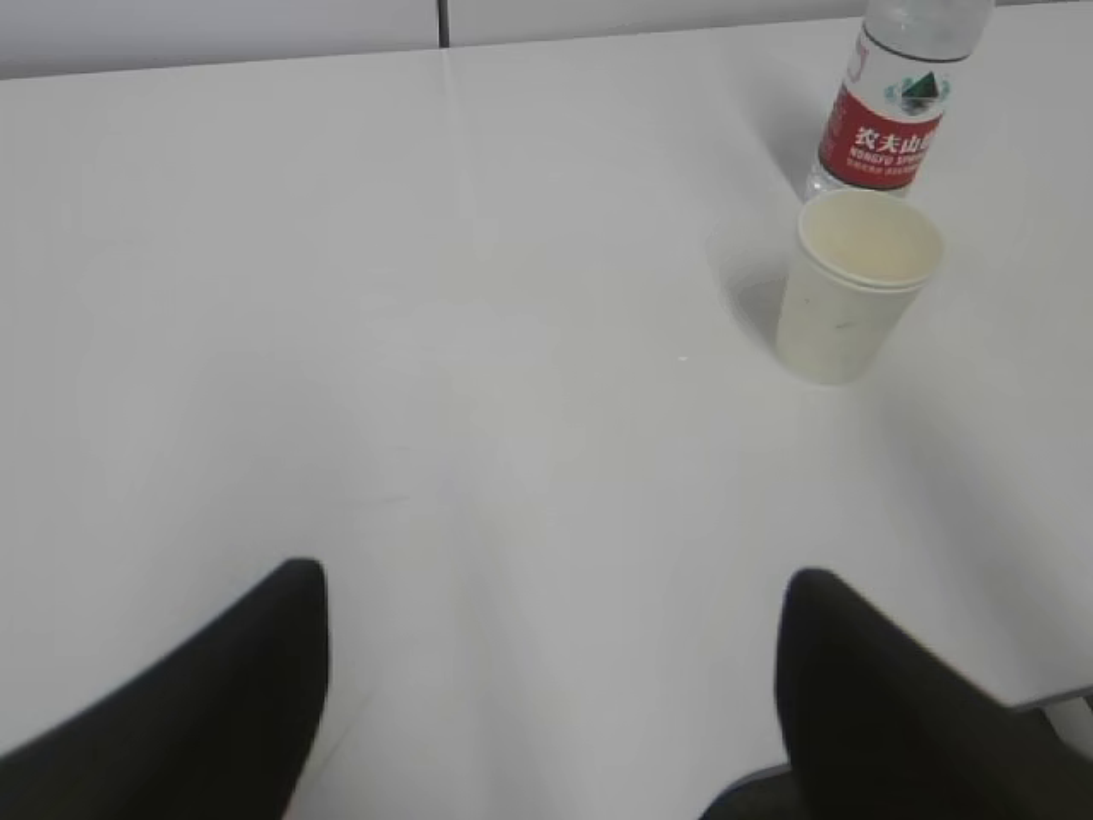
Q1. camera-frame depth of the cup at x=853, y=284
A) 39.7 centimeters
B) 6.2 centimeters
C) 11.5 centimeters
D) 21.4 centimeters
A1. A

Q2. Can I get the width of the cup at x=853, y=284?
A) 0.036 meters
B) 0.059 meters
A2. B

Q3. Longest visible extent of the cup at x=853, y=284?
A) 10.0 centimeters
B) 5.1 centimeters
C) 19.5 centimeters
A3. A

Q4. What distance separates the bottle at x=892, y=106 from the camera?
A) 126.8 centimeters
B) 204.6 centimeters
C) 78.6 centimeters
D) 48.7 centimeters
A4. D

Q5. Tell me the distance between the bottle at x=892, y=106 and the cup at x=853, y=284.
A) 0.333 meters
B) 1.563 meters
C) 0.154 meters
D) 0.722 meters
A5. C

